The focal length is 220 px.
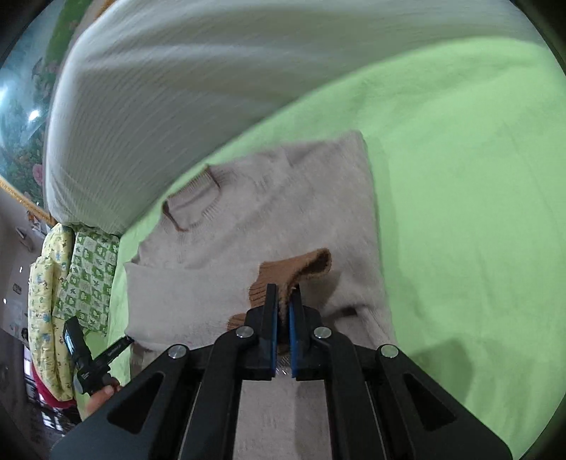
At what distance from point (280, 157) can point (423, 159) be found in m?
0.137

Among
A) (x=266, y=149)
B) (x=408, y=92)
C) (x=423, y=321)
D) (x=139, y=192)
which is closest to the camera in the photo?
(x=423, y=321)

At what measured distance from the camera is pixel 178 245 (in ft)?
0.935

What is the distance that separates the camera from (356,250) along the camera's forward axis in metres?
0.141

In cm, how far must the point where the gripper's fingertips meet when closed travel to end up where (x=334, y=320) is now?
3.9

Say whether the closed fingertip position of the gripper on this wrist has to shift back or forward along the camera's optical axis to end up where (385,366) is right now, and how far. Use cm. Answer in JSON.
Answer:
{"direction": "back", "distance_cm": 7.5}

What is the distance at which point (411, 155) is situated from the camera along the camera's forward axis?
148 mm

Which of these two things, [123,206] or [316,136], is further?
[123,206]

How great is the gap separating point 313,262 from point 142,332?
0.282m

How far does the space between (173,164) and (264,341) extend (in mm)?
306

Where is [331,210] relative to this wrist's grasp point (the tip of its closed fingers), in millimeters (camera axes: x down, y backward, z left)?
(-56, -36, -37)

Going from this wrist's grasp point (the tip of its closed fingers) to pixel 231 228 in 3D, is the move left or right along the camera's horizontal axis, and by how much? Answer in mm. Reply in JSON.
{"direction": "left", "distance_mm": 55}

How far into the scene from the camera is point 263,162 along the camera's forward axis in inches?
8.78

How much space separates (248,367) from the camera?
0.063 m

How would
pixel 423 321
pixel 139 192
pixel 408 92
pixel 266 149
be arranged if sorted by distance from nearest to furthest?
pixel 423 321 < pixel 408 92 < pixel 266 149 < pixel 139 192

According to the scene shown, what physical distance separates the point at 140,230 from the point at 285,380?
0.398 metres

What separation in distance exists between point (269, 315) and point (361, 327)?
0.231ft

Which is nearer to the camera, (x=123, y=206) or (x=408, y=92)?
(x=408, y=92)

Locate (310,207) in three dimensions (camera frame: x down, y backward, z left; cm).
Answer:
(-2.3, -17.8, -2.3)

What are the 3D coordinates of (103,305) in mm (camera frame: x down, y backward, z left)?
(205, -457, 524)

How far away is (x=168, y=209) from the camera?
12.47 inches

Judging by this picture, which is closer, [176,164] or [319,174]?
[319,174]

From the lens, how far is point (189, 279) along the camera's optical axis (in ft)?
0.803

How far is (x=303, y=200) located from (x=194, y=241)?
157 millimetres

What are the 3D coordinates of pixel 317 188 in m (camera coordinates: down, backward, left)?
(-0.040, -0.180, -0.029)

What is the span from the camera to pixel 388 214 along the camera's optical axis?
150mm

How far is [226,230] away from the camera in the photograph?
23.1cm
